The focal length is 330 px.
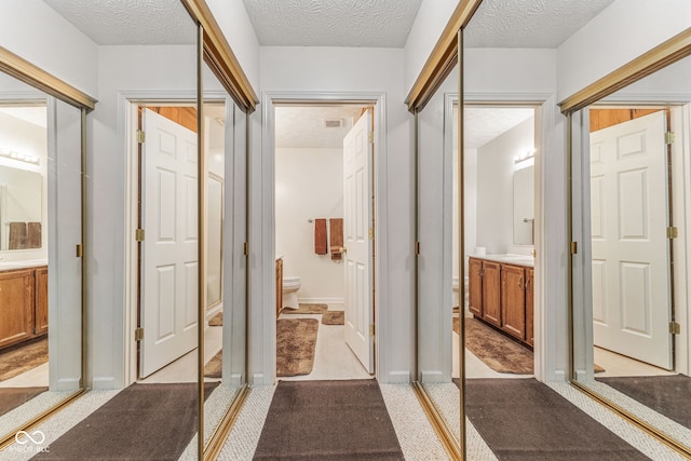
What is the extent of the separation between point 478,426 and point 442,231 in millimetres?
922

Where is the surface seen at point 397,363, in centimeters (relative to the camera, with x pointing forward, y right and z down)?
(223, 36, 91)

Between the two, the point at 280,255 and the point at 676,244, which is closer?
the point at 676,244

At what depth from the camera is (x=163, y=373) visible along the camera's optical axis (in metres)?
1.20

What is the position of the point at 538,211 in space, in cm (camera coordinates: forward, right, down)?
(98, 58, -6)

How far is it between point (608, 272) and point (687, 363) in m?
0.21

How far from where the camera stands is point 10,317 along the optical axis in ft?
1.92

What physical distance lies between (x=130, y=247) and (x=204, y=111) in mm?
761

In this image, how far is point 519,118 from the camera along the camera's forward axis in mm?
1053

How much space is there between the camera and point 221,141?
1882 mm

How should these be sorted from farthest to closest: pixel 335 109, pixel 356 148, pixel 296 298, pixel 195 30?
pixel 296 298, pixel 335 109, pixel 356 148, pixel 195 30

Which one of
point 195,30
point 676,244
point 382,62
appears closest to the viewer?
point 676,244

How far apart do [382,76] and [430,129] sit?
2.04 ft

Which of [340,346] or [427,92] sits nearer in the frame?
[427,92]

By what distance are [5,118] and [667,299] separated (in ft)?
4.16

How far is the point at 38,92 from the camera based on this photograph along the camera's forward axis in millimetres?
627

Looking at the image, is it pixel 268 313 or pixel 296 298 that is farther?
pixel 296 298

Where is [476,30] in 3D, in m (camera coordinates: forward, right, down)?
(1.28, 0.52, -0.79)

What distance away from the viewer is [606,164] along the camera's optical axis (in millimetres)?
740

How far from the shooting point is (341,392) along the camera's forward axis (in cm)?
211

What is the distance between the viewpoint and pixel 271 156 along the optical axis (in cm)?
223

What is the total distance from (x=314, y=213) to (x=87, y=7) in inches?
166

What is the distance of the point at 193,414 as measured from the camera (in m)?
1.35
